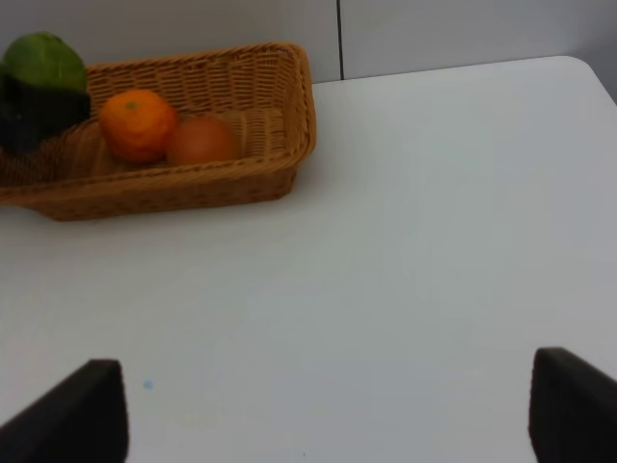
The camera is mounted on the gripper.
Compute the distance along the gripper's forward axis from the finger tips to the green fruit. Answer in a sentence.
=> Along where the gripper points, the separation between its tips and the green fruit is 37 centimeters.
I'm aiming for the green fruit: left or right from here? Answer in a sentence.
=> Relative to my fingers, the green fruit is on my left.
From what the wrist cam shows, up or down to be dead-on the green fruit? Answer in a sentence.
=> To point straight at the green fruit, the robot's hand shifts in its camera picture up.
